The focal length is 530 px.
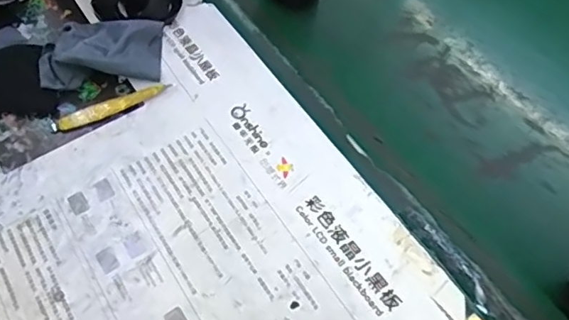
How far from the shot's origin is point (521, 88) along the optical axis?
0.588 m

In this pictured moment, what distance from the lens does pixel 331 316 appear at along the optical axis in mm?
437

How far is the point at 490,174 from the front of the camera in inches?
20.64

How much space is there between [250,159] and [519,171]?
9.71 inches

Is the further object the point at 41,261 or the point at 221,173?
the point at 221,173

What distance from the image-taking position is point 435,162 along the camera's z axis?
0.519m

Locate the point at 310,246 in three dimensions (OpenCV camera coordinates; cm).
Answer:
(2.0, 7.1, 46.2)

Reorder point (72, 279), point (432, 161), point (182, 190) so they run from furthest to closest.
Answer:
point (432, 161), point (182, 190), point (72, 279)

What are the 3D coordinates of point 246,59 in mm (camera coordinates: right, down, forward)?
(-40, -103, 541)

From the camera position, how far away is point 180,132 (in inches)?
19.46

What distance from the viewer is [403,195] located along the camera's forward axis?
19.20 inches

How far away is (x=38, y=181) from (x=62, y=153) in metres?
0.035

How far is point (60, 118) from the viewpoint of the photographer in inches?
19.22

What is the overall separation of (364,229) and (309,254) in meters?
0.053

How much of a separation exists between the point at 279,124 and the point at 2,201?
0.863 feet

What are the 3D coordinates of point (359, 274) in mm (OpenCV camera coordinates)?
(58, 92, 456)

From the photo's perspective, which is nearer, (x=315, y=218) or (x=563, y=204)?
(x=315, y=218)

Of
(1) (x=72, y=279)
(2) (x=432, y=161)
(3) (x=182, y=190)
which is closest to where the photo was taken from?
(1) (x=72, y=279)

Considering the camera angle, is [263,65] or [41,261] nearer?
[41,261]

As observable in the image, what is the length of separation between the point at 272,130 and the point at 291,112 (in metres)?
0.027

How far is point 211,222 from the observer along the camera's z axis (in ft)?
1.512

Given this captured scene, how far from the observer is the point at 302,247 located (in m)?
0.460

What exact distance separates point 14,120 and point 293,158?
272mm
